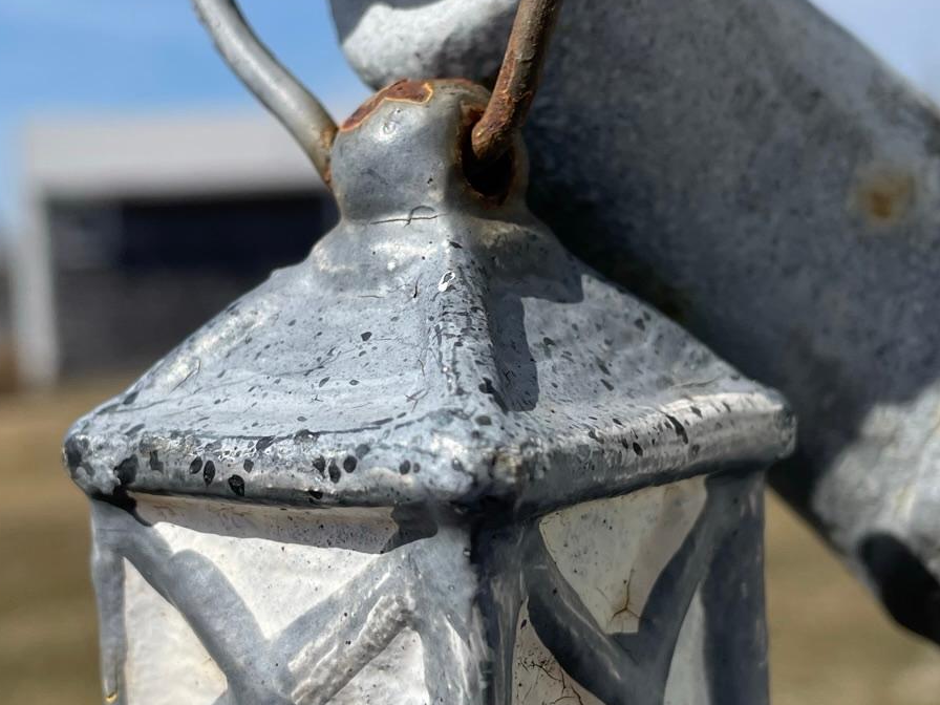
How far is the hanging lantern @ (443, 557) from me, looking through this camera? Use mm.

About 279 mm

distance from camera to the lantern roof? Use mm.

About 291 mm

How far does point (568, 675) lie from the point of view of this shot? Use mm.

About 295 mm

what is distance between the lantern roof @ (426, 359) and the hanging lantern @ (443, 557)
Use mm.

About 28 mm

